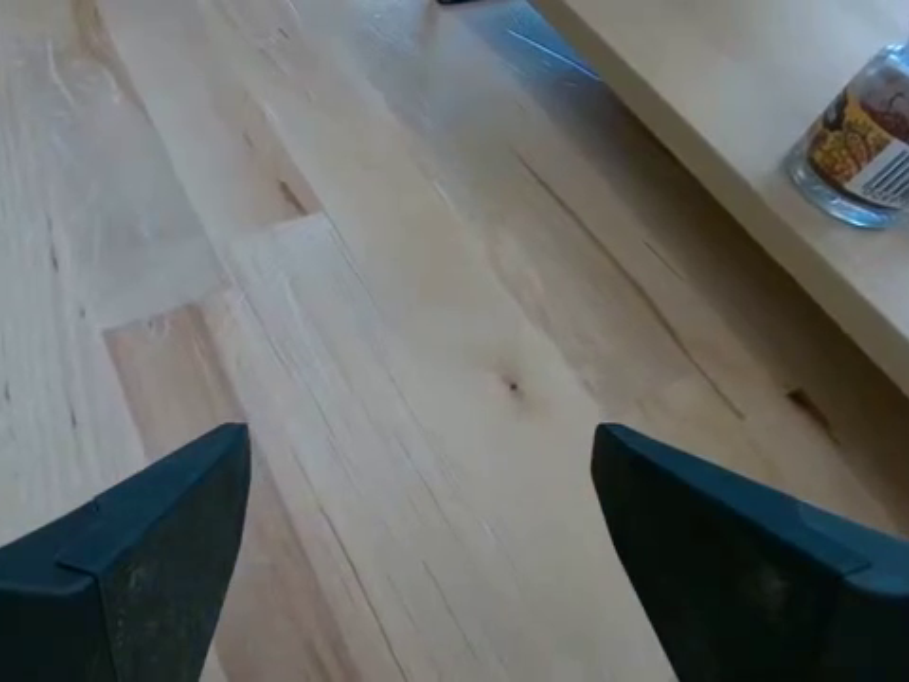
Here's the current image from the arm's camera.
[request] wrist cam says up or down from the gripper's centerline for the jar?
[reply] Up.
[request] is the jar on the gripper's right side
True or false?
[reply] True.
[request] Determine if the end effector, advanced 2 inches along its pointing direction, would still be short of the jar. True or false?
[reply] True.
